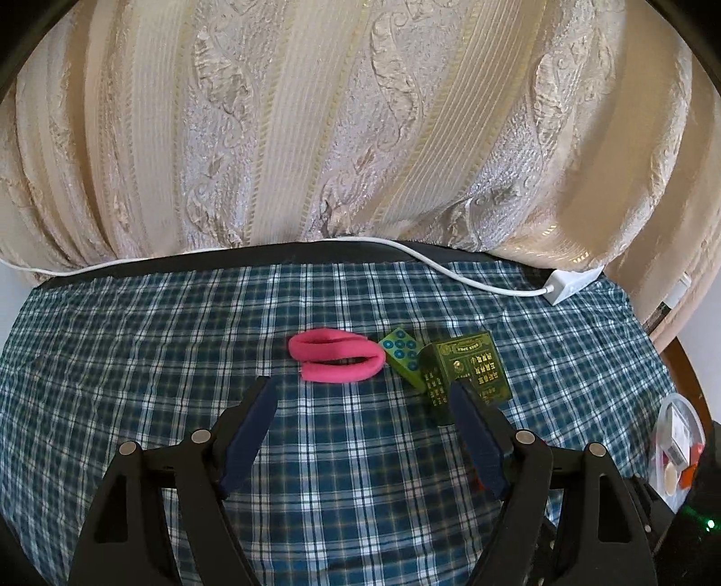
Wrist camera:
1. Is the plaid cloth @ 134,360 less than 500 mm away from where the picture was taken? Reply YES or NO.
YES
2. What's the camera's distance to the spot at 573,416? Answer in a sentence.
The scene depth at the spot at 573,416 is 214 mm.
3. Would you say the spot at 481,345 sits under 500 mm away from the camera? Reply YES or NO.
YES
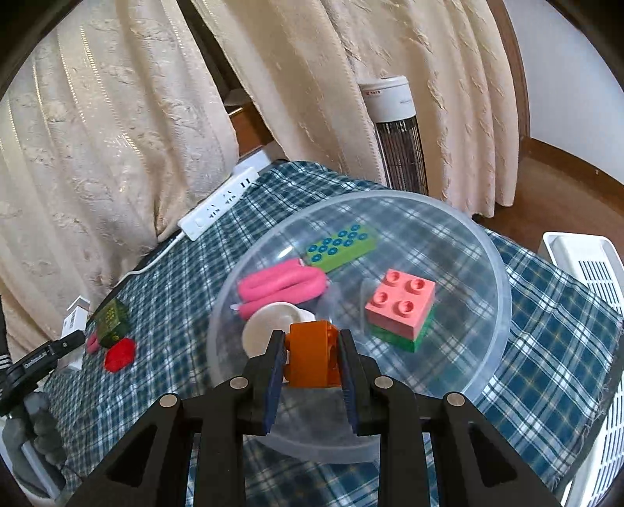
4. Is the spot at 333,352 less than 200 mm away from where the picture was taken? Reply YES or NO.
YES
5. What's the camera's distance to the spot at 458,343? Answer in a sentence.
The scene depth at the spot at 458,343 is 133 mm.
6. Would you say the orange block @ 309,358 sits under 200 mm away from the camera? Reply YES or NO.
YES
